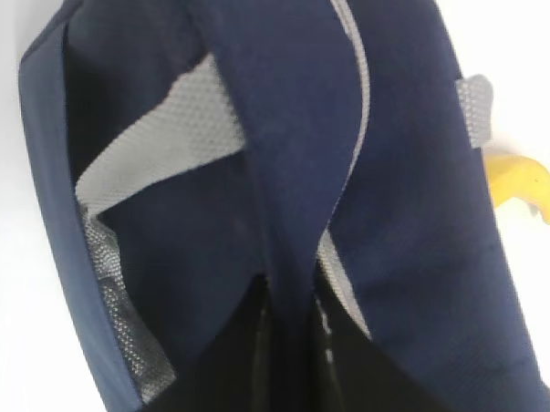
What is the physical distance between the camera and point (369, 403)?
66 mm

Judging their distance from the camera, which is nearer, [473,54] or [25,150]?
[25,150]

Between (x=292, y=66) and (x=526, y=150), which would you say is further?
(x=526, y=150)

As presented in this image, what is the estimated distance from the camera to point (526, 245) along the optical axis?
1.374 ft

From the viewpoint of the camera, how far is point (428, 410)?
64 mm

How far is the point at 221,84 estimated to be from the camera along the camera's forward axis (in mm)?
97

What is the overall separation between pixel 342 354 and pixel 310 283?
0.88 inches

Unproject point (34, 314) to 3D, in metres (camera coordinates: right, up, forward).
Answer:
(-0.139, -0.062, 0.263)

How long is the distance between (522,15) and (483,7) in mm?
43

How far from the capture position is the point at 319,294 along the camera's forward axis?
103 mm

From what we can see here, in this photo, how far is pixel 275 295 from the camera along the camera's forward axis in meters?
0.099

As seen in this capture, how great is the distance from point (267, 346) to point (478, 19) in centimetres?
37.2

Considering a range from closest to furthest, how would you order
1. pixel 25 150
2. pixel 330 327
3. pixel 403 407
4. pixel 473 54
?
pixel 403 407 < pixel 330 327 < pixel 25 150 < pixel 473 54

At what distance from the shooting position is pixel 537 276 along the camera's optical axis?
42.7 centimetres

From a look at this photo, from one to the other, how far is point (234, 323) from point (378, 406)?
0.035 meters

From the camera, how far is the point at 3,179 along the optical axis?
25.0 centimetres

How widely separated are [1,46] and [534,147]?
0.413m

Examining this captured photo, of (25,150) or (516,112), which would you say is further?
(516,112)

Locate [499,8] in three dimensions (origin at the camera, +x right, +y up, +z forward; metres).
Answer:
(0.188, 0.166, 0.374)

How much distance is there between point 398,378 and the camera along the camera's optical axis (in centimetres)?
7.4

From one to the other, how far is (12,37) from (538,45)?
16.01 inches

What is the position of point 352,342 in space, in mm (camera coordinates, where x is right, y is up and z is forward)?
(14, -25, 85)

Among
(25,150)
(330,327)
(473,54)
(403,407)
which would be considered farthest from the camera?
(473,54)
